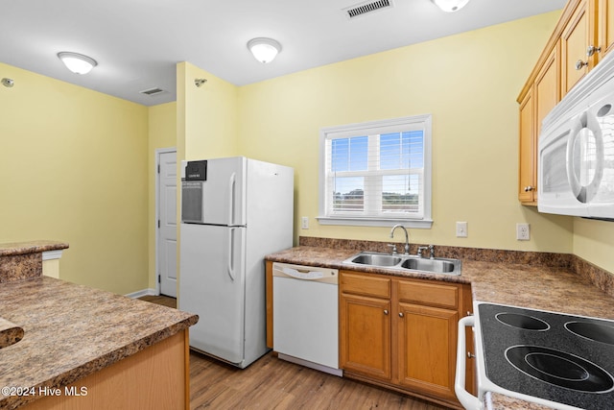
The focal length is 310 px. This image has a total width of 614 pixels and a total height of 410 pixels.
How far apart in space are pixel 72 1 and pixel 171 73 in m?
1.15

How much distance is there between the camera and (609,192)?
2.50ft

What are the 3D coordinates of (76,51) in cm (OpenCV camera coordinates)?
(-205, -136, 272)

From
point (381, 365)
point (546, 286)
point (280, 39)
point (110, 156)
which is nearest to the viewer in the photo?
point (546, 286)

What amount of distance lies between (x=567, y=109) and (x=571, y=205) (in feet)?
1.17

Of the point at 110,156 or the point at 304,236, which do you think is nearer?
the point at 304,236

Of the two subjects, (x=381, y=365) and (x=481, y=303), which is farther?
(x=381, y=365)

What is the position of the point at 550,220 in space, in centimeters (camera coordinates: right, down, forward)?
(172, 11, 216)

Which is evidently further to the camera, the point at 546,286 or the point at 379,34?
the point at 379,34

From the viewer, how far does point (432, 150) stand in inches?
100

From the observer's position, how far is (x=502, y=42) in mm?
2297

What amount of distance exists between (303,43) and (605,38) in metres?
2.05

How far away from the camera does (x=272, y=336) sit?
260 centimetres

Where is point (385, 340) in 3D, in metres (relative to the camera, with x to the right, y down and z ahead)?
(0.54, 0.94, 2.13)

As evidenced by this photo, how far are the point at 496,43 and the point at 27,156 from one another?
4422 millimetres

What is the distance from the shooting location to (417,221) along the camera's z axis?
2.57m

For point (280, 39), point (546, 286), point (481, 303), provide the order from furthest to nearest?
1. point (280, 39)
2. point (546, 286)
3. point (481, 303)

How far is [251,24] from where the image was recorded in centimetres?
232

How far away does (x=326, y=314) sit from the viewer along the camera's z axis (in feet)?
7.64

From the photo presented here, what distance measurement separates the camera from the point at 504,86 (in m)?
2.29

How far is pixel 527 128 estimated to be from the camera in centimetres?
201

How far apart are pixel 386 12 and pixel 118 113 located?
11.4 feet

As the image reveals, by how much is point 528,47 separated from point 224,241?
2708mm
